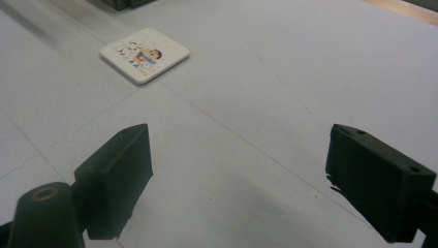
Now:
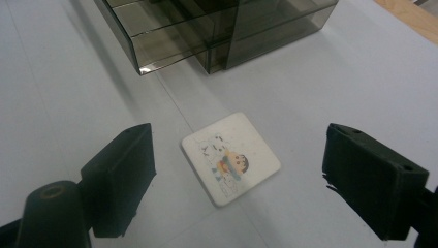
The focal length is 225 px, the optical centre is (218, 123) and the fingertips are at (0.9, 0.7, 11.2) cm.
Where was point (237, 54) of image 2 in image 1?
out of view
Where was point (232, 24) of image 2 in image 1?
out of view
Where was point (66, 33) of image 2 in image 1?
out of view
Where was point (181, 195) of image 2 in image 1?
[104, 84]
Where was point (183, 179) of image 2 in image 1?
[105, 74]
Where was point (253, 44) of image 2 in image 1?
out of view
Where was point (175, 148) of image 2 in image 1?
[94, 58]
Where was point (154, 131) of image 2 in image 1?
[73, 52]
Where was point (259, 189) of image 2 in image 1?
[176, 70]
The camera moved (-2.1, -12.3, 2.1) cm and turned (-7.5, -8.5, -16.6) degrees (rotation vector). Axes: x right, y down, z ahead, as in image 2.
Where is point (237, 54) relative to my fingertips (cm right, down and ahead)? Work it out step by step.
In image 1: out of view, so can't triangulate
Estimated depth ≈ 19.7 cm
Right of the camera = (x - centre x) * depth / focal length = (237 - 218) * 19.7 / 225 = 1.7 cm
Down from the camera = (y - centre y) * depth / focal length = (54 - 123) * 19.7 / 225 = -6.0 cm
From the fingertips = (right, down, depth) - fingertips = (1.7, -6.0, 19.7) - (0.9, 0.7, 11.2) = (0.8, -6.7, 8.5) cm
Between the fingers? no
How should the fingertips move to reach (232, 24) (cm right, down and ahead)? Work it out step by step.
In image 1: out of view, so can't triangulate
Estimated depth ≈ 16.8 cm
Right of the camera = (x - centre x) * depth / focal length = (232 - 218) * 16.8 / 225 = 1.0 cm
Down from the camera = (y - centre y) * depth / focal length = (24 - 123) * 16.8 / 225 = -7.4 cm
From the fingertips = (right, down, depth) - fingertips = (1.0, -7.4, 16.8) - (0.9, 0.7, 11.2) = (0.1, -8.1, 5.6) cm
Between the fingers? no
